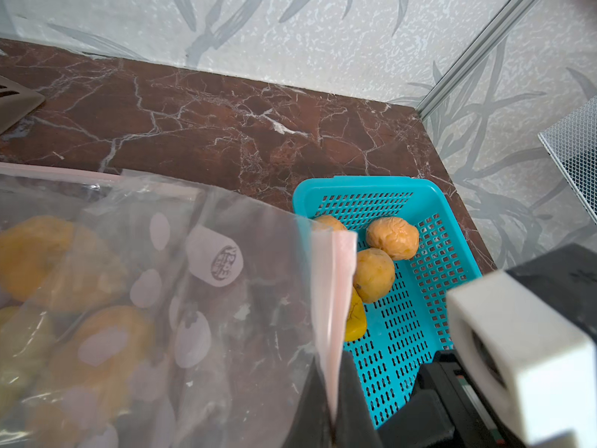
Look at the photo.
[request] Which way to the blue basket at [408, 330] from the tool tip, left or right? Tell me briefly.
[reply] My answer: right.
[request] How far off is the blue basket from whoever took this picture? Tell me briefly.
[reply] Somewhere near 15.3in.
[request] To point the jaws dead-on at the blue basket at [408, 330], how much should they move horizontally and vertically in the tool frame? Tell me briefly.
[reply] Shift 4.6in right and 9.0in down.
